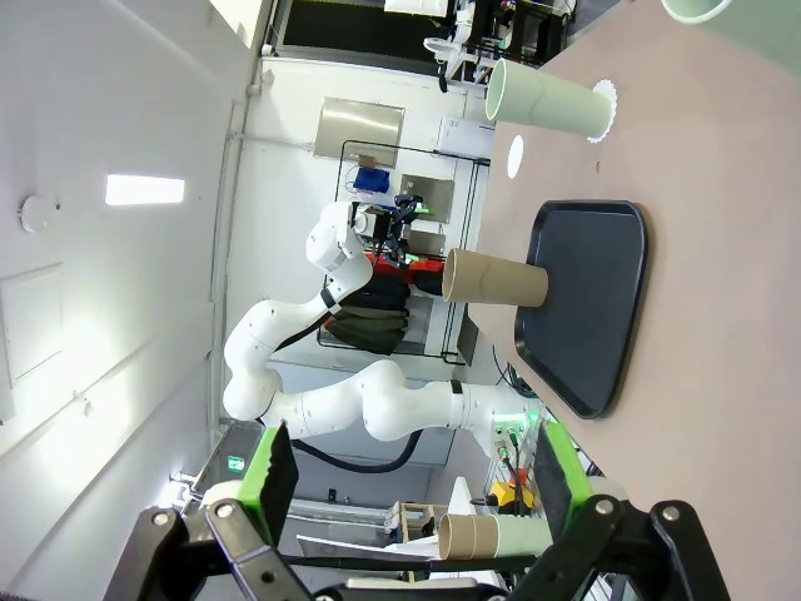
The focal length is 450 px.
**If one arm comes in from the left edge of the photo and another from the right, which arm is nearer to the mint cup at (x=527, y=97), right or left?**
right

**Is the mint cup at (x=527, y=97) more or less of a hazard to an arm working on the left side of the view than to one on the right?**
less

